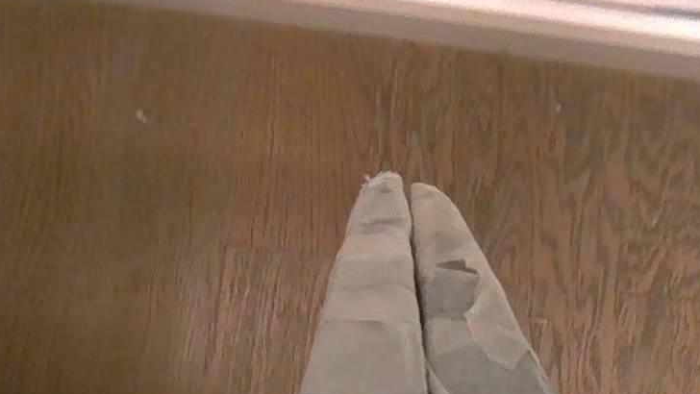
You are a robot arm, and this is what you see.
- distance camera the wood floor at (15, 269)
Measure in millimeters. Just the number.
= 582
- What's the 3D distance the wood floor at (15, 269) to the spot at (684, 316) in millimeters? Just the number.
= 645
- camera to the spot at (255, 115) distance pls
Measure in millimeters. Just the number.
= 605
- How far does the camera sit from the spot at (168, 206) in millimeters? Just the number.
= 593
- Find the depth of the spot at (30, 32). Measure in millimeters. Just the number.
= 606
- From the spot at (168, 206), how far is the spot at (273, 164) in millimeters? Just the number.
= 108
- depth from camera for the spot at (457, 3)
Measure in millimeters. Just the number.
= 555
